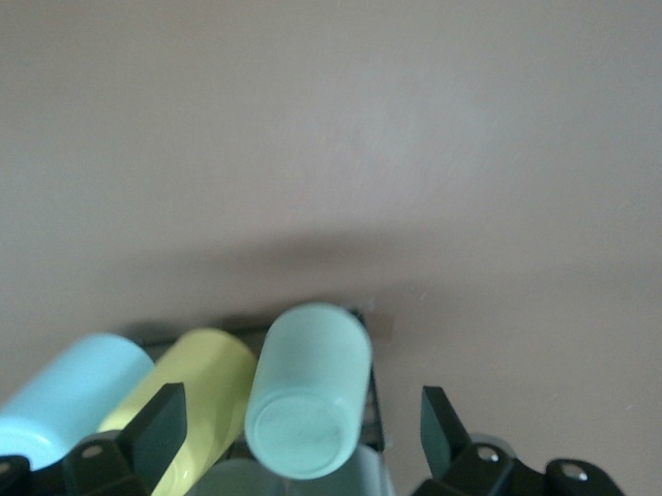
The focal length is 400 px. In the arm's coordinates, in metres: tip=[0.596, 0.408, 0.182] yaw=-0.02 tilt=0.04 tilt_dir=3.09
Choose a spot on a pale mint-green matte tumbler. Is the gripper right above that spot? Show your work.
Pale mint-green matte tumbler: at (308, 389)
Spot straight below the gripper: (318, 342)
Offset right in the picture ~ -0.003 m
Offset up in the picture ~ -0.014 m
Picture right, in the arm's axes = (cos(yaw), sin(yaw)) = (cos(-0.02), sin(-0.02)) = (1.000, -0.020)
Picture up, in the arm's axes = (-sin(yaw), cos(yaw)) = (0.020, 1.000)
Move = offset right * picture right + offset up * picture up = -0.003 * (1.000, -0.020) + (-0.014) * (0.020, 1.000) = (-0.003, -0.014) m
Goal = tip + move = (0.596, 0.408) + (-0.003, -0.014) = (0.593, 0.394) m
Length of the move = sqrt((-0.003)**2 + (-0.014)**2) = 0.014 m
Lined up (within 0.02 m)? 0.014 < 0.02, so yes
